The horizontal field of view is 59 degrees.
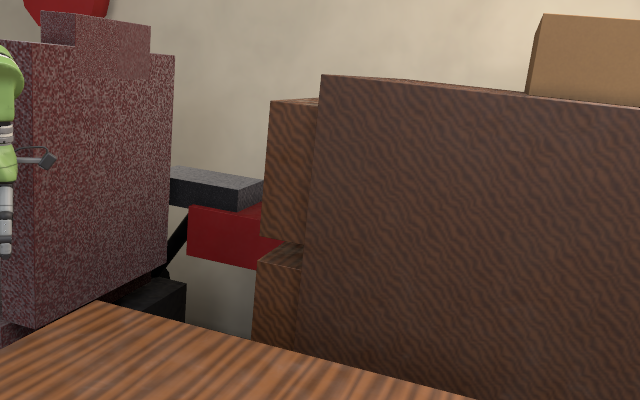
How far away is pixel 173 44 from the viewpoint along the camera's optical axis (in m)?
2.58

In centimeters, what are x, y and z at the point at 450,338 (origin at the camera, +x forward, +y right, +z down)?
(123.1, 28.1, 29.9)

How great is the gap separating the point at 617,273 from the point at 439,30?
137.4cm

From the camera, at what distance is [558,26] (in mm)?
1254

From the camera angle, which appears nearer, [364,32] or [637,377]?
[637,377]

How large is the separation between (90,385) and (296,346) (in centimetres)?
62.1

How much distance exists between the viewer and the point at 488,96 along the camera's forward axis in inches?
43.86

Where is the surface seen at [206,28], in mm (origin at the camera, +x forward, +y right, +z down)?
(2519, -501, -757)

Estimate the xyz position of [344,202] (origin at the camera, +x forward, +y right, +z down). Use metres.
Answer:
(1.249, 0.054, 0.005)

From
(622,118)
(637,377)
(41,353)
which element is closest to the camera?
(41,353)

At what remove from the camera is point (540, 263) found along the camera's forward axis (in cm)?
114.2

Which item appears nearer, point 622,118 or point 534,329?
point 622,118

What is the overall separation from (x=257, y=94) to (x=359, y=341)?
1481 mm

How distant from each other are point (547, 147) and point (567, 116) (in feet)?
0.22

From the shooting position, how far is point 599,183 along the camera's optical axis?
3.545ft

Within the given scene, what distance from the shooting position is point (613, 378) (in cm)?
113.9

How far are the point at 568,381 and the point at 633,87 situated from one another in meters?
0.64

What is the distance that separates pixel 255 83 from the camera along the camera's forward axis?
2.50 m

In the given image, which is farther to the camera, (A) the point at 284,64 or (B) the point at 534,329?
(A) the point at 284,64

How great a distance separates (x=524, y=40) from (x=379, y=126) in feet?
3.98

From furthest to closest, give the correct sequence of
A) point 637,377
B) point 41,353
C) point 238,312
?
point 238,312, point 637,377, point 41,353

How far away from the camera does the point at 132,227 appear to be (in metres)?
1.80

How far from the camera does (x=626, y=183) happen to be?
1066 millimetres
